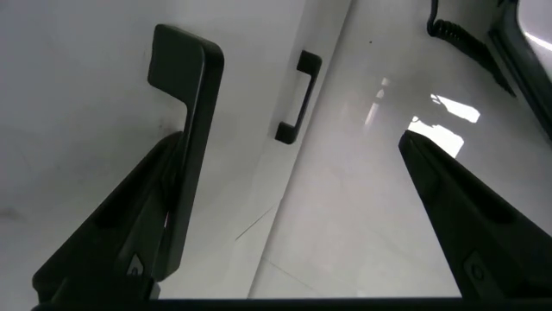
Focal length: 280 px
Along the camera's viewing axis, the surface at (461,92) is 39.9 centimetres out.
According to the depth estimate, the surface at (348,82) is 46.2 centimetres from the camera.
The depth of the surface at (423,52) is 40.8 centimetres.
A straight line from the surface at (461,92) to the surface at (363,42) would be 15.8 centimetres long.
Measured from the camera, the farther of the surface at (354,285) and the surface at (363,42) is the surface at (354,285).
